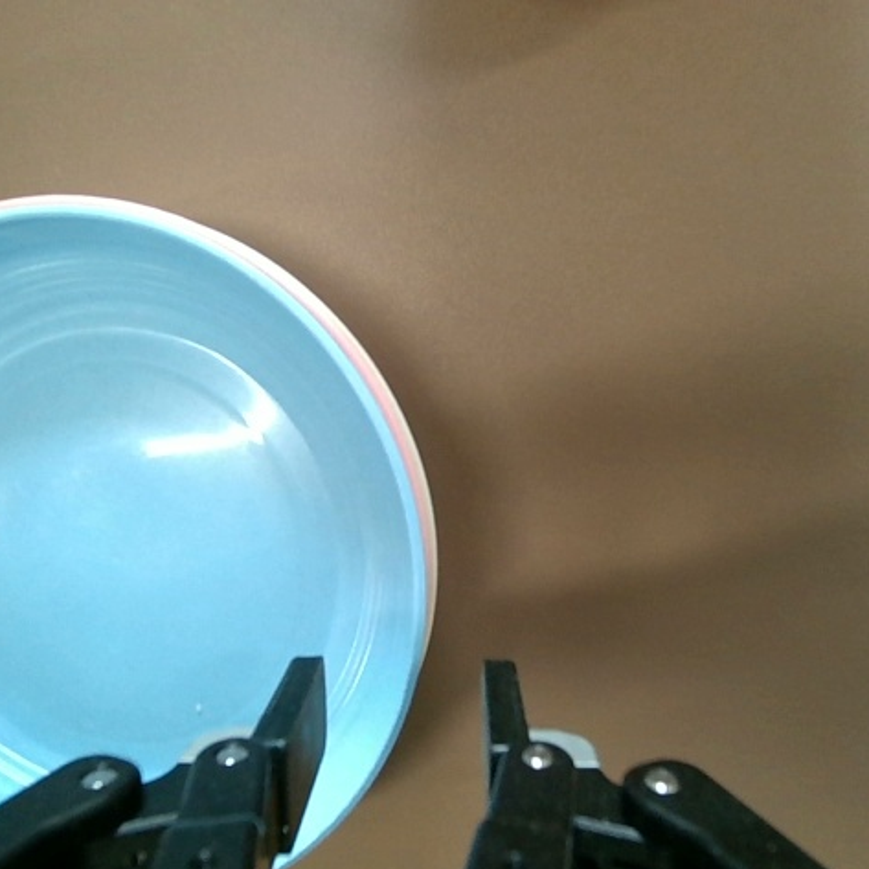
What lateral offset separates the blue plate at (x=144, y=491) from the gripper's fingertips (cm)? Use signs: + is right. -8.6
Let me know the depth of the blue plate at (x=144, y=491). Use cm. 22.4
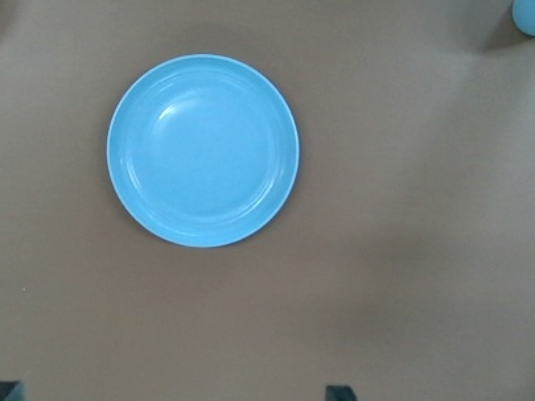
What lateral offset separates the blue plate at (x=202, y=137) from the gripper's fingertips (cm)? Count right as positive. 0.3
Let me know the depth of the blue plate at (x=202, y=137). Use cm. 54.5
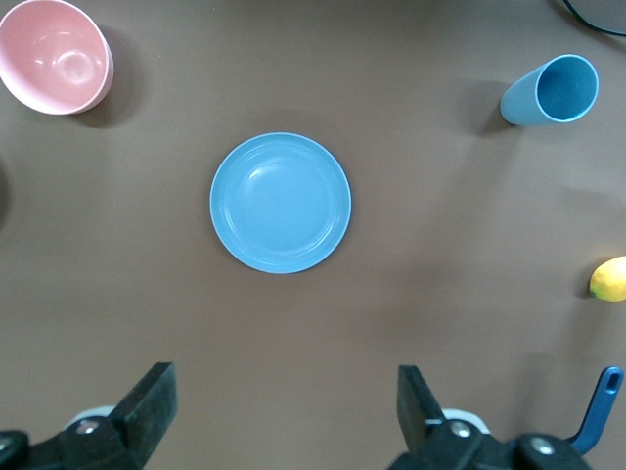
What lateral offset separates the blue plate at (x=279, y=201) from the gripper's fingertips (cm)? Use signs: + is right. -3.8
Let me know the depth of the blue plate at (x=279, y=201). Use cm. 55.2
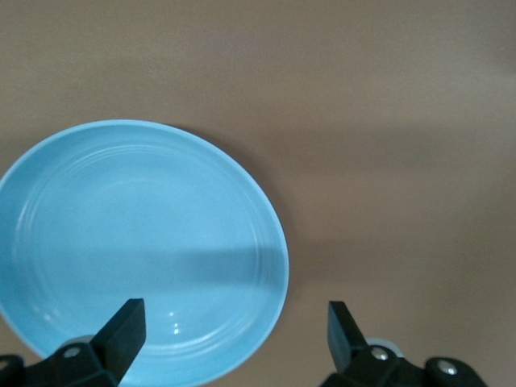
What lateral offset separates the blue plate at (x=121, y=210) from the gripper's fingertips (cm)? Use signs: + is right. -8.4
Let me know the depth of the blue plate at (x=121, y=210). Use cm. 21.4
